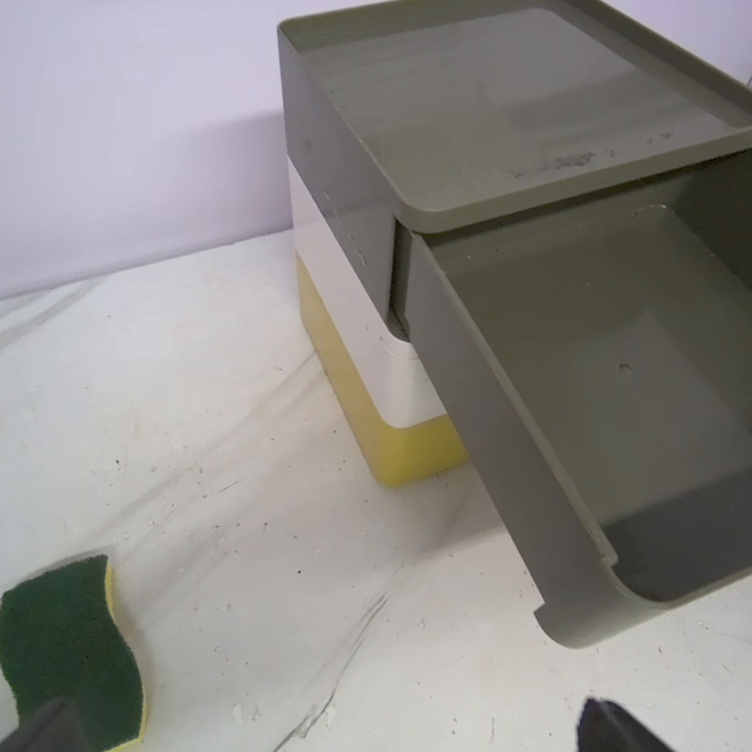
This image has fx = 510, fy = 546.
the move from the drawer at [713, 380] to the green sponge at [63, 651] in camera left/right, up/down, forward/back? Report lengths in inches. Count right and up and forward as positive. [-13.7, -5.7, +2.2]
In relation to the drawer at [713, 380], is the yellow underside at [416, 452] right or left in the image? left
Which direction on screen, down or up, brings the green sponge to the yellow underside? up
